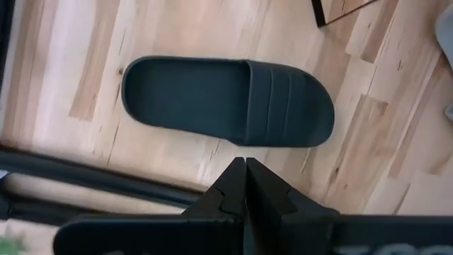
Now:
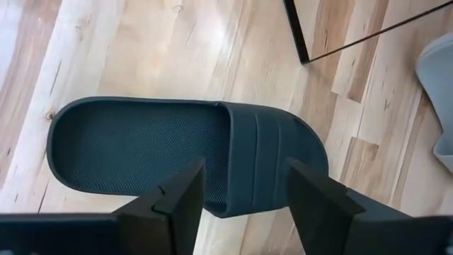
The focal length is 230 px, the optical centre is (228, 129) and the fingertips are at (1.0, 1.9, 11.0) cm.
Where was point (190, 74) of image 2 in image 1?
[222, 37]
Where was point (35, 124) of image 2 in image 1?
[110, 76]
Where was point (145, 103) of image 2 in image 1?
[188, 60]
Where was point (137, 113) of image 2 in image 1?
[182, 69]
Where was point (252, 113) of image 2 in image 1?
[269, 68]
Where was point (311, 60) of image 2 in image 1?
[327, 23]
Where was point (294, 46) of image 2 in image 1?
[312, 10]
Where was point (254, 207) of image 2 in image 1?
[266, 141]
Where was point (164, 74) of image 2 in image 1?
[201, 37]
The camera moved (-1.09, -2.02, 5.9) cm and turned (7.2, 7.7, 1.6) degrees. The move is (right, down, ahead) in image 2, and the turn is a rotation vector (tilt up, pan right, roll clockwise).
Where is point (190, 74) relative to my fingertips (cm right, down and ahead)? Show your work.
Same point in image 1: (222, 37)
Lens distortion: small
Corrected for the turn = (222, 37) rotated by (-7.2, -7.7, -1.6) degrees = (190, 69)
Disparity in y = 69 − 74 = -5 px, too small to triangulate
Estimated depth ≈ 22.0 cm
Right of the camera = (x − centre x) × depth ÷ focal length = (190 − 228) × 22.0 ÷ 230 = -3.6 cm
Down from the camera = (y − centre y) × depth ÷ focal length = (74 − 129) × 22.0 ÷ 230 = -5.3 cm
Offset = (right, down, depth) − fingertips = (-3.6, -5.3, 22.0) − (1.0, 1.9, 11.0) = (-4.6, -7.2, 11.0) cm
Between the fingers? no
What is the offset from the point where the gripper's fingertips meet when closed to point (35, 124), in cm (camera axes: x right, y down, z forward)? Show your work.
Same point in image 1: (110, 76)
Lens distortion: small
Corrected for the turn = (110, 76) rotated by (-7.2, -7.7, -1.6) degrees = (70, 107)
Disparity in x = 70 − 35 = 35 px
Pixels from centre = 70 − 228 = -158 px
Depth = (focal length × move right − pixels from centre × move ahead) ÷ disparity = (230 × (-1.09) − (-158) × 5.9) ÷ 35 = (-250.7 − (-932.2)) ÷ 35 = 681.5 ÷ 35 = 19.5 cm
Right of the camera ≈ -16.6 cm
Down from the camera ≈ -0.5 cm
Offset = (right, down, depth) − fingertips = (-16.6, -0.5, 19.5) − (1.0, 1.9, 11.0) = (-17.6, -2.4, 8.5) cm
Between the fingers? no
